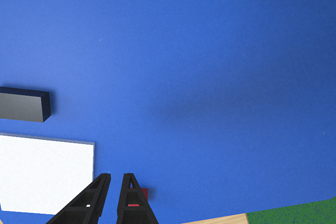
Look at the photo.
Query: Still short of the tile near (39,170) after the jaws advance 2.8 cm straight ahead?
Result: Yes.
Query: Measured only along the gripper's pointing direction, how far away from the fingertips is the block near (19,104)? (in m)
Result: 0.055 m.
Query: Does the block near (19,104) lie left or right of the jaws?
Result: Left.
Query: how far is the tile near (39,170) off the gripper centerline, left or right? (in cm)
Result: Left by 10.1 cm.
